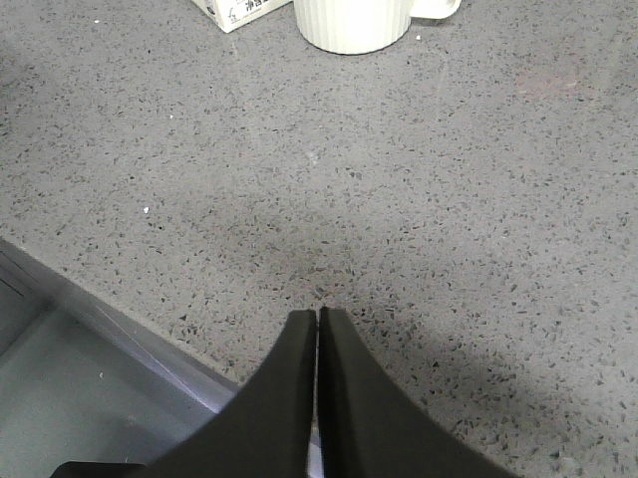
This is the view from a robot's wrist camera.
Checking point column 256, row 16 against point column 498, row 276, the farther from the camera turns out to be point column 256, row 16.
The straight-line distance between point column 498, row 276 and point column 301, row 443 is 7 inches.
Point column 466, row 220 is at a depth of 9 inches.
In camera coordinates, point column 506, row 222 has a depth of 9 inches.
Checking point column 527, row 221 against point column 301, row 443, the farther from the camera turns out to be point column 527, row 221.
